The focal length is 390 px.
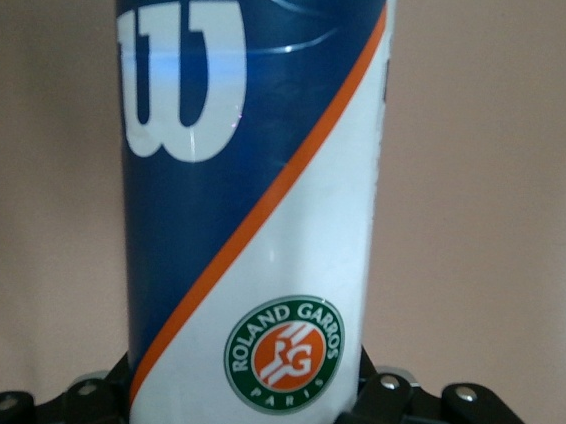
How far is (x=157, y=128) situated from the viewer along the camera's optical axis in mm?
82

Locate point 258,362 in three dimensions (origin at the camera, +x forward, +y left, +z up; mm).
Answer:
(91, 6, -35)

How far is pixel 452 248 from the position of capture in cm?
30.6

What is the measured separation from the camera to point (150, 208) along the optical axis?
8.7 cm

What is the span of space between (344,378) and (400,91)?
241 mm

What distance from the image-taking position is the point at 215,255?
0.279 feet

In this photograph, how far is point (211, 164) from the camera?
8.1cm

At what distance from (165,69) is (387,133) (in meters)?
0.234

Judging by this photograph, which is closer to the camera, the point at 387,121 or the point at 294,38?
the point at 294,38

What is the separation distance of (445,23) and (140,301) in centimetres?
30.6

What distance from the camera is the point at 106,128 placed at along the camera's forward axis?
0.783 feet

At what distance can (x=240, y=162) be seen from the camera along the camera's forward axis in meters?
0.081

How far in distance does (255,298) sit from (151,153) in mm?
40

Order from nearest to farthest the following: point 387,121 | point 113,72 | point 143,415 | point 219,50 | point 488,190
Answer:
point 219,50
point 143,415
point 113,72
point 387,121
point 488,190

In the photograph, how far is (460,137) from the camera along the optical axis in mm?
303

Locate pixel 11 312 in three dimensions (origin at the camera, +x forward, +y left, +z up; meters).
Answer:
(0.230, 0.165, -0.061)

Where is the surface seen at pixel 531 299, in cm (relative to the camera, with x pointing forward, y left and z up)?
(32.7, -20.9, -7.4)

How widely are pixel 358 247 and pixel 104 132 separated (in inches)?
7.96

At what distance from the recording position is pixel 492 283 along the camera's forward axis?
0.317 metres

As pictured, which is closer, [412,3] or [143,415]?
[143,415]

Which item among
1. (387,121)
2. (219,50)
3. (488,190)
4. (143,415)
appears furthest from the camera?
(488,190)

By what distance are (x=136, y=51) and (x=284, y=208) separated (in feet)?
0.152
